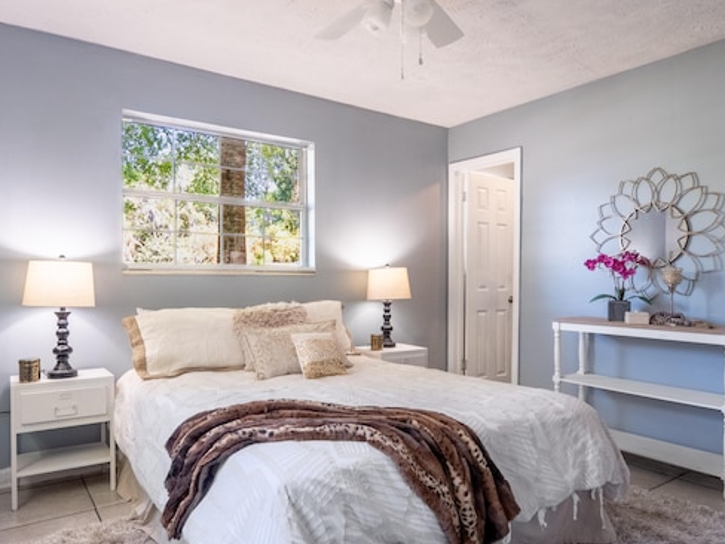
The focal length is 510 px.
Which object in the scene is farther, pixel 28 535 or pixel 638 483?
pixel 638 483

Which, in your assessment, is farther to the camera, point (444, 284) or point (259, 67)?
point (444, 284)

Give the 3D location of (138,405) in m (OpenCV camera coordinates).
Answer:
(-1.11, 0.66, 2.48)

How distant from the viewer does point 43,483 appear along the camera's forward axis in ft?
9.26

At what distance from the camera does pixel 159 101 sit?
10.9 feet

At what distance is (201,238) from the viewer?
142 inches

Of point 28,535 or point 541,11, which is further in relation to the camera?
point 541,11

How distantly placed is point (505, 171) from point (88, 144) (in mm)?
3837

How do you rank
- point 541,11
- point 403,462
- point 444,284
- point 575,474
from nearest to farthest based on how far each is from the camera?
point 403,462 < point 575,474 < point 541,11 < point 444,284

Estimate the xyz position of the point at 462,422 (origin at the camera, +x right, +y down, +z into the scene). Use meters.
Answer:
(0.37, 0.57, 1.92)

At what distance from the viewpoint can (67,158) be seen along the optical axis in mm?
3007

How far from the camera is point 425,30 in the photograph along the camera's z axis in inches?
95.1

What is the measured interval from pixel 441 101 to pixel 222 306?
237 cm

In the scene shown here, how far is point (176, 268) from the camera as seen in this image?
339 cm

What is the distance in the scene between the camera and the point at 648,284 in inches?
137

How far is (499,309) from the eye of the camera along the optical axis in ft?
16.6

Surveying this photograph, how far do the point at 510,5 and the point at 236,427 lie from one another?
2.46 m

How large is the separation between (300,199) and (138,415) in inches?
84.1

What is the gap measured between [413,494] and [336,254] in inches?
106

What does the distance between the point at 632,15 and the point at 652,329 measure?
5.77ft

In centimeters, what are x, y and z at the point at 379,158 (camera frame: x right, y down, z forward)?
(14, -97, 441)

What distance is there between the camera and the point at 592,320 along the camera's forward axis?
139 inches

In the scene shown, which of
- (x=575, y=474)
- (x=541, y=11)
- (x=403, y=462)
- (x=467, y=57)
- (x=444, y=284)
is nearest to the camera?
(x=403, y=462)
